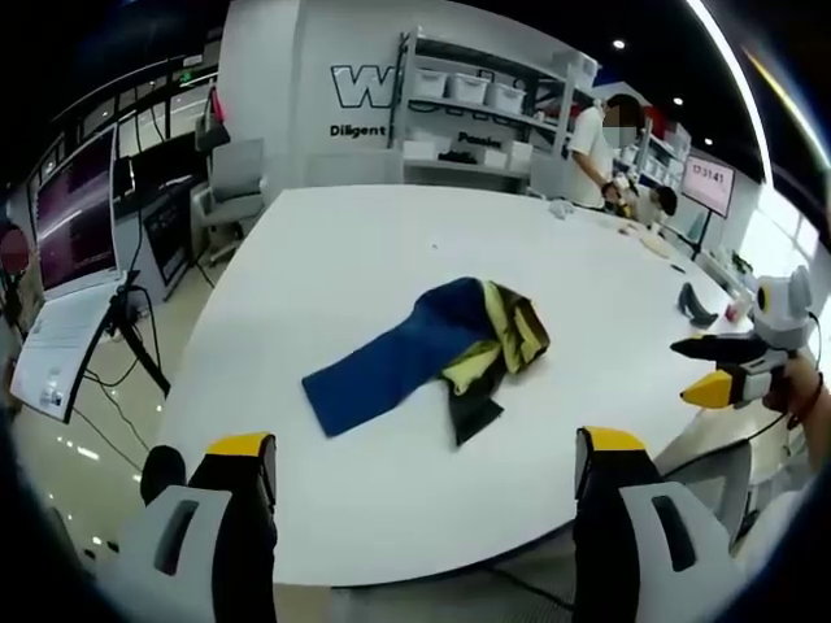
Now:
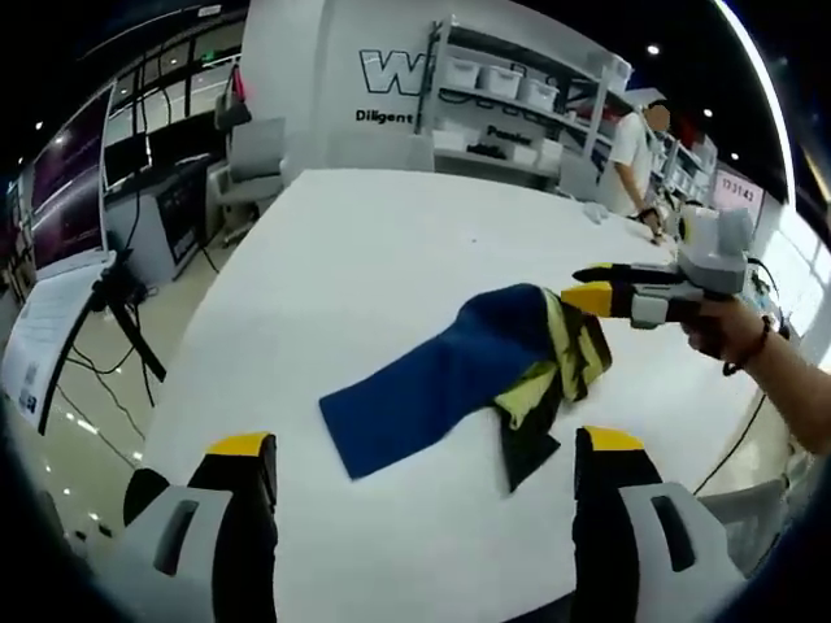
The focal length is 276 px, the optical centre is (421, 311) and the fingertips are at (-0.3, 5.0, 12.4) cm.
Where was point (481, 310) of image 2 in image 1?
[431, 302]
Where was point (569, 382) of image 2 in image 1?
[511, 358]
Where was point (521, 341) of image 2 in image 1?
[465, 325]
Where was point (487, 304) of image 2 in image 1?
[436, 297]
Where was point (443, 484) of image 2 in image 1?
[401, 440]
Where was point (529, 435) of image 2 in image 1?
[472, 400]
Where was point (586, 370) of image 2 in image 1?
[523, 346]
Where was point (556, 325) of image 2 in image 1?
[494, 309]
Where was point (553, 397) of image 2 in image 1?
[497, 371]
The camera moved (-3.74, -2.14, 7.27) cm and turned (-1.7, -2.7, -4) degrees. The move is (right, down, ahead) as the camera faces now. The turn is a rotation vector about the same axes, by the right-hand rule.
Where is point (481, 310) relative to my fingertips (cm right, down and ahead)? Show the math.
In image 1: (431, 302)
Lens distortion: small
With the camera's turn undone = (431, 302) rotated by (1.7, 2.7, 4) degrees = (445, 295)
Disparity in x = 445 - 481 = -36 px
Pixels from centre = 445 - 421 = 24 px
Depth = (focal length * move right - pixels from centre * move ahead) / disparity = (276 * (-3.74) - 24 * 7.27) / (-36) = (-1032.24 - 174.48) / (-36) = -1206.72 / (-36) = 33.5 cm
Right of the camera = (x - centre x) * depth / focal length = (481 - 421) * 33.5 / 276 = 7.3 cm
Down from the camera = (y - centre y) * depth / focal length = (310 - 311) * 33.5 / 276 = -0.1 cm
From the fingertips = (right, down, depth) - fingertips = (7.3, -0.1, 33.5) - (-0.3, 5.0, 12.4) = (7.6, -5.1, 21.1) cm
Would the fingertips close on that exact spot? no
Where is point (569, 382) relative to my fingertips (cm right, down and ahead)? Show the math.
In image 1: (511, 358)
Lens distortion: too large to triangulate
Estimated depth ~ 27.8 cm
Right of the camera ~ 17.1 cm
Down from the camera ~ 8.2 cm
From the fingertips = (right, down, depth) - fingertips = (17.1, 8.2, 27.8) - (-0.3, 5.0, 12.4) = (17.4, 3.2, 15.4) cm
Would the fingertips close on that exact spot? no
